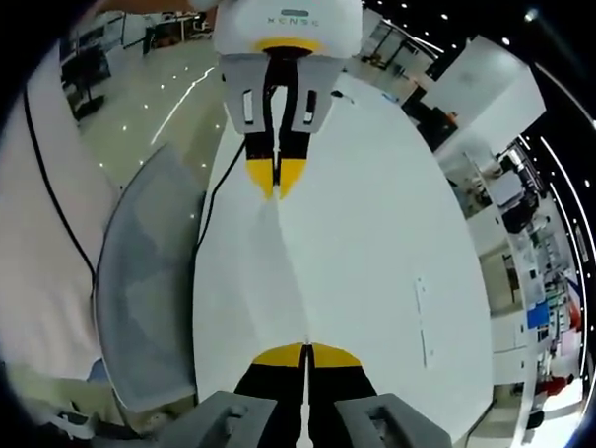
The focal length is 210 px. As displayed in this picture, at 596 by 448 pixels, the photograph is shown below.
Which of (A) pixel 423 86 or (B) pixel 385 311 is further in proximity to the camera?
(A) pixel 423 86

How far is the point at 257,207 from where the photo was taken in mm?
472

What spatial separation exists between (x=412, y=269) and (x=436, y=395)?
0.427 meters

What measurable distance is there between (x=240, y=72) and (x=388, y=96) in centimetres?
185.1

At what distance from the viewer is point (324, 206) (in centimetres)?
54.0

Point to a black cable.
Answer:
(208,219)

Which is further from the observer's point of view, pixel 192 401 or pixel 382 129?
pixel 382 129

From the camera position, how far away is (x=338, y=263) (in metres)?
0.471

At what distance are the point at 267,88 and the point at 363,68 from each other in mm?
5731

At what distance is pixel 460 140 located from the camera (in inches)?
73.71

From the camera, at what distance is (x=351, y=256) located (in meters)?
0.493

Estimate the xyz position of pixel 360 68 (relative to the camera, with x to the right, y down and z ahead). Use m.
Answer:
(1.487, -3.968, 3.988)

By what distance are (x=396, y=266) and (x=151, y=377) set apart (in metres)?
0.609

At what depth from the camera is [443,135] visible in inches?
77.08

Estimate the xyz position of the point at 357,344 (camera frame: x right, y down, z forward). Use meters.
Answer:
(0.129, 0.262, 0.385)

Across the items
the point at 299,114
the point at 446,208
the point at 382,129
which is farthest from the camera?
the point at 382,129

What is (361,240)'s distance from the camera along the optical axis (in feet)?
1.734

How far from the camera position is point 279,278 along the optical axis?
1.338 feet
